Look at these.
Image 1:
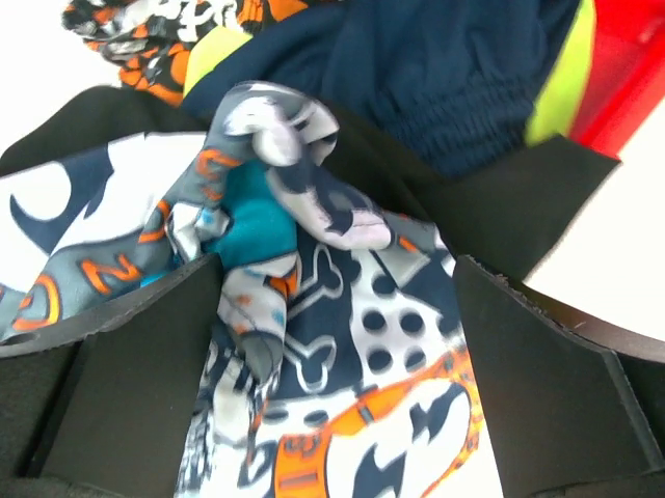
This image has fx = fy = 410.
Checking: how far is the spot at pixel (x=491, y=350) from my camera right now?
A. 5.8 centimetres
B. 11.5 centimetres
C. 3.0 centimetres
B. 11.5 centimetres
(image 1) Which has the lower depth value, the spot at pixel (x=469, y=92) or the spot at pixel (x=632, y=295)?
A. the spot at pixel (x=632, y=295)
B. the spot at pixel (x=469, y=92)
B. the spot at pixel (x=469, y=92)
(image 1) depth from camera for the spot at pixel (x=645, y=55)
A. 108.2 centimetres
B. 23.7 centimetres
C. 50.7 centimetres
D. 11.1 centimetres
B. 23.7 centimetres
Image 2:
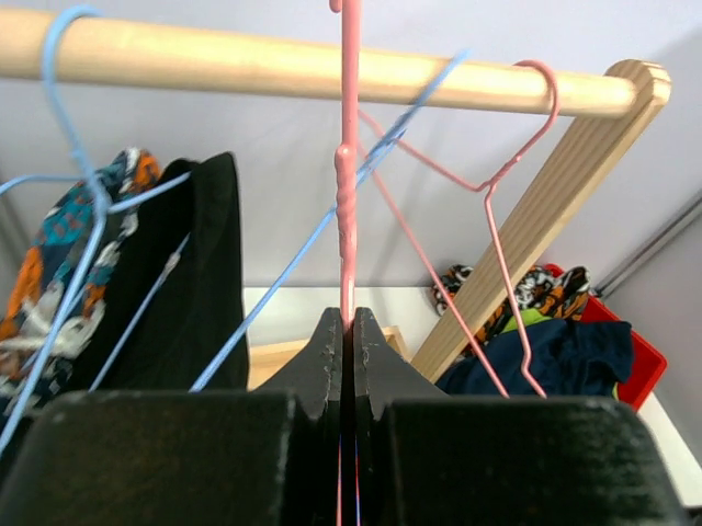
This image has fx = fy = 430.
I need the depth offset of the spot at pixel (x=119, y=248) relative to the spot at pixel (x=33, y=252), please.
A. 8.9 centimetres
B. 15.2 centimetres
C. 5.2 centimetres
C. 5.2 centimetres
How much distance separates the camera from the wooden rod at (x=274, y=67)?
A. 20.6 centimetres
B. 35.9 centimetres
A. 20.6 centimetres
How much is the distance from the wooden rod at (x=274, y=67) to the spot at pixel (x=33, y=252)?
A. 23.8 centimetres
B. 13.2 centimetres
A. 23.8 centimetres
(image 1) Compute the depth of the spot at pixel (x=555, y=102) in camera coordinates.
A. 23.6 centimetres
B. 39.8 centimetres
A. 23.6 centimetres
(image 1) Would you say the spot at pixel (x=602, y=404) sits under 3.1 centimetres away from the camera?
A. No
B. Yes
A. No
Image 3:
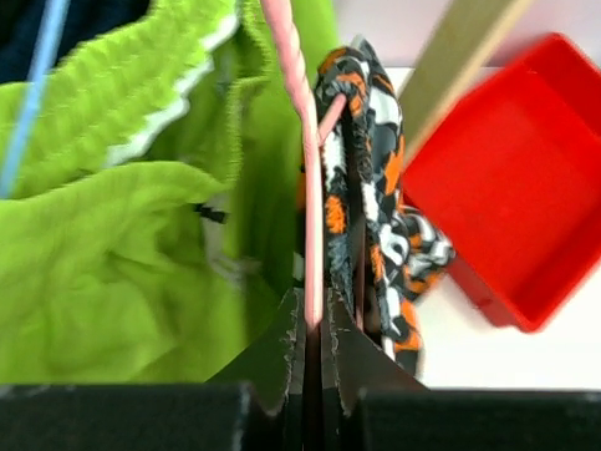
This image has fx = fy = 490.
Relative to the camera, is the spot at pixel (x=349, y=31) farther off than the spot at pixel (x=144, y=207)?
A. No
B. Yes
B. Yes
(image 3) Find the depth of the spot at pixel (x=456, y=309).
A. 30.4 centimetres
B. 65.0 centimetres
B. 65.0 centimetres
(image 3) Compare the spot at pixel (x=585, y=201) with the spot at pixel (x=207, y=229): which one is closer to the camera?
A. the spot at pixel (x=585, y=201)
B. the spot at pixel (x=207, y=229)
B. the spot at pixel (x=207, y=229)
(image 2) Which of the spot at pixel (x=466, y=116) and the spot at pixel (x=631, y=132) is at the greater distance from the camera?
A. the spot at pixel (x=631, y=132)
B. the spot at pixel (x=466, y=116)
B. the spot at pixel (x=466, y=116)
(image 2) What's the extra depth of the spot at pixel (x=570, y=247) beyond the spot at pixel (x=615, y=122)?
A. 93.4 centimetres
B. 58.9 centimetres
B. 58.9 centimetres
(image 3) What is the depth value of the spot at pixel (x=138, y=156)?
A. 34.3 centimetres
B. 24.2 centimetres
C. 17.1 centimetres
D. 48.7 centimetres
B. 24.2 centimetres
